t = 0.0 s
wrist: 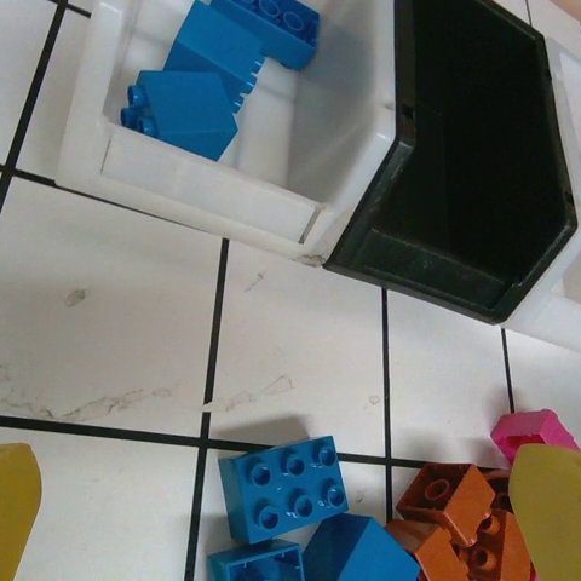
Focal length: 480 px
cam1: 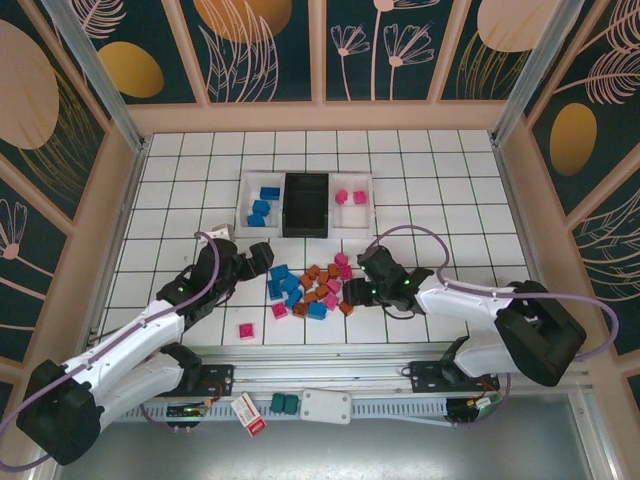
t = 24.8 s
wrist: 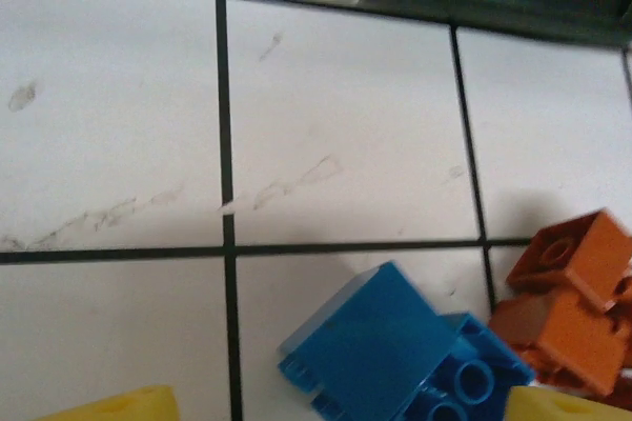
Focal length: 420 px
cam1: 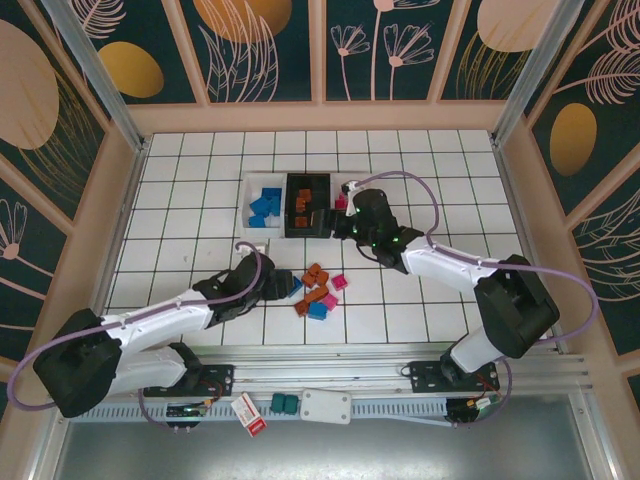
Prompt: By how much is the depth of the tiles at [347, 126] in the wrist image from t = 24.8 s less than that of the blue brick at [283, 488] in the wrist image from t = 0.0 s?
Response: 3.1 cm

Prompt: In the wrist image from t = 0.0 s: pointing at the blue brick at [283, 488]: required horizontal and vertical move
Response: 0.5 cm to the right, then 8.3 cm down

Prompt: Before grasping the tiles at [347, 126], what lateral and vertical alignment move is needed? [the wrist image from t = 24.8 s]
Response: 0.3 cm to the right, then 4.5 cm up

